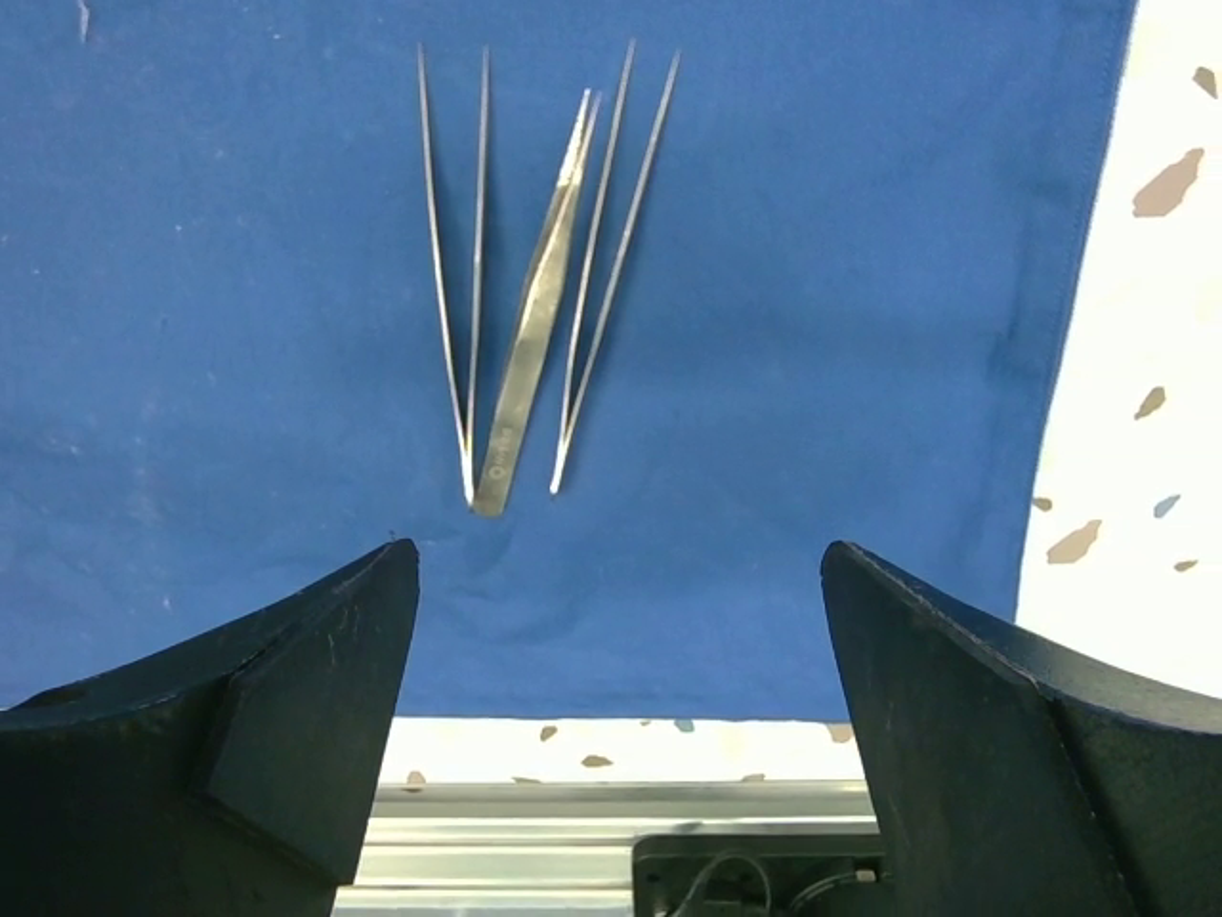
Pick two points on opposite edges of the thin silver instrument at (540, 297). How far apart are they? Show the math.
True size ~ 13.0 cm
Edges: (491, 514), (588, 91)
Size in pixels = sqrt((588 - 491)**2 + (514 - 91)**2) = 434 px
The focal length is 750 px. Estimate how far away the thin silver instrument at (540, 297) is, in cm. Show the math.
Depth = focal length * true size / size in pixels = 750 * 13.0 / 434 = 22.5 cm
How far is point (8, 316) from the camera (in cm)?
22.5
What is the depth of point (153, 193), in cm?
21.1
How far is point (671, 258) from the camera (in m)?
0.21
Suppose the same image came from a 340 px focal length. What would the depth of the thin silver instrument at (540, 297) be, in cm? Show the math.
Depth = focal length * true size / size in pixels = 340 * 13.0 / 434 = 10.2 cm
